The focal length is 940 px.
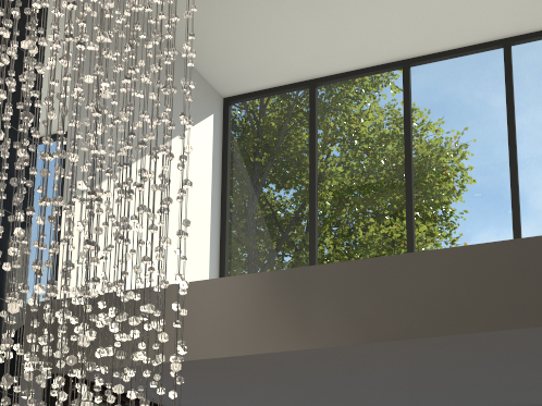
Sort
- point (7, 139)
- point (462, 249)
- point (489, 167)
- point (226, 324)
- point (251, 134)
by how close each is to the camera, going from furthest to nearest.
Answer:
point (251, 134)
point (489, 167)
point (226, 324)
point (462, 249)
point (7, 139)

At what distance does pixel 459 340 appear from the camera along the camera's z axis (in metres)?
5.07

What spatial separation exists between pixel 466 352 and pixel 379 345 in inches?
20.9

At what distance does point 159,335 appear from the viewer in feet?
13.0

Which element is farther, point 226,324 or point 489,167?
point 489,167

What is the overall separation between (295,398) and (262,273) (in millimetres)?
1460

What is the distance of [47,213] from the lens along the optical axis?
624 cm

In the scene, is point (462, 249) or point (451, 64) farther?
point (451, 64)

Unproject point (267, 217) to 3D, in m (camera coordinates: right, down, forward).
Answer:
(-0.03, 0.14, 8.48)

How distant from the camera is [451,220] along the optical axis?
7.75 metres

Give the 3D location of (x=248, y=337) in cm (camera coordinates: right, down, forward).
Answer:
(-13, 79, 548)

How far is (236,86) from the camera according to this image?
351 inches

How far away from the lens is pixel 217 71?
8.69 m

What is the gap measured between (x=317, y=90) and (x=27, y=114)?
199 inches

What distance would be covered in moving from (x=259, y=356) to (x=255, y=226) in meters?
3.10

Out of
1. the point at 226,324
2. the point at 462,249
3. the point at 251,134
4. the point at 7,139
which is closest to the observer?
the point at 7,139

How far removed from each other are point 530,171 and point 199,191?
2.80m

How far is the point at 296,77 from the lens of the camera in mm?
8772

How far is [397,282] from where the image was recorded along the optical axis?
5223 millimetres

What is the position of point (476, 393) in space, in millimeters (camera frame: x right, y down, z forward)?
(1434, 1321, 6405)

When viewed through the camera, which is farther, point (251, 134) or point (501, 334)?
point (251, 134)

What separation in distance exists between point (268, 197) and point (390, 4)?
1.95 m

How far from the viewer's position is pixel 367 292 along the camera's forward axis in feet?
17.3
